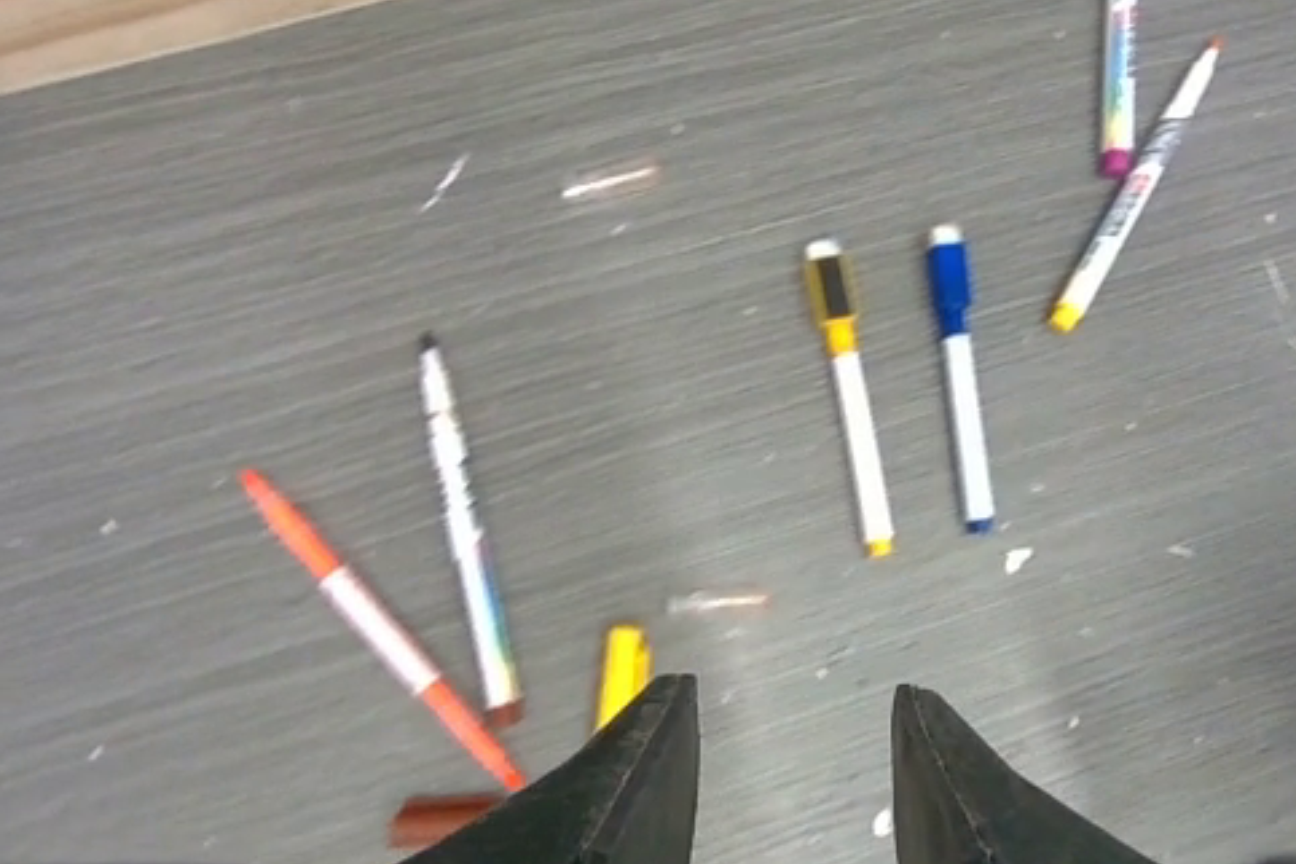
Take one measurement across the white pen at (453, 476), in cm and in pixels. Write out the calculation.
Physical size ≈ 13.4 cm
Edge pixels: (421, 335), (509, 722)
Apparent size = √((509 − 421)² + (722 − 335)²) = 397 px
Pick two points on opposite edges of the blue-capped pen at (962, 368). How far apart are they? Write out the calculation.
Physical size ≈ 11.0 cm
Edge pixels: (942, 226), (986, 531)
Apparent size = √((986 − 942)² + (531 − 226)²) = 308 px
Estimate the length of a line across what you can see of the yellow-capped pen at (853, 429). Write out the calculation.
Physical size ≈ 11.3 cm
Edge pixels: (821, 239), (875, 557)
Apparent size = √((875 − 821)² + (557 − 239)²) = 323 px
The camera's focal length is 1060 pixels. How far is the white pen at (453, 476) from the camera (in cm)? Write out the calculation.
Distance = focal length × physical size / apparent size = 1060 × 13.4 / 397 = 35.8 cm
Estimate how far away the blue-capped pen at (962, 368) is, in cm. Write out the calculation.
Distance = focal length × physical size / apparent size = 1060 × 11.0 / 308 = 37.9 cm
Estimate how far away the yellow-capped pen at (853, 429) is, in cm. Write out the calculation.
Distance = focal length × physical size / apparent size = 1060 × 11.3 / 323 = 37.1 cm
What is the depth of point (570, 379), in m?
0.364
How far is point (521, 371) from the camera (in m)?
0.362
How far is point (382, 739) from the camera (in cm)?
34.9
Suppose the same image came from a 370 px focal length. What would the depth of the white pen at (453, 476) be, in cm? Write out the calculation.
Distance = focal length × physical size / apparent size = 370 × 13.4 / 397 = 12.5 cm
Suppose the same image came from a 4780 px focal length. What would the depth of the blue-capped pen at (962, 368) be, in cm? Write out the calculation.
Distance = focal length × physical size / apparent size = 4780 × 11.0 / 308 = 170.7 cm
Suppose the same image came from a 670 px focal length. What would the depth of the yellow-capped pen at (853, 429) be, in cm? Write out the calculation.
Distance = focal length × physical size / apparent size = 670 × 11.3 / 323 = 23.4 cm
